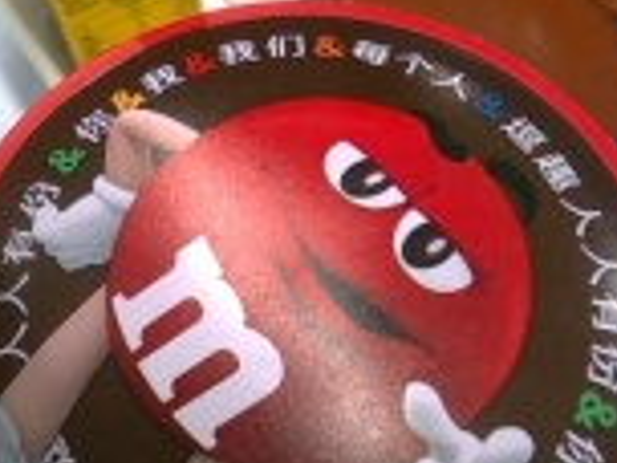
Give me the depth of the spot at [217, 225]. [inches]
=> 3.2 in
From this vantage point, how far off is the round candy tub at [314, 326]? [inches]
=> 3.1 in
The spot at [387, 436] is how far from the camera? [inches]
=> 2.9 in
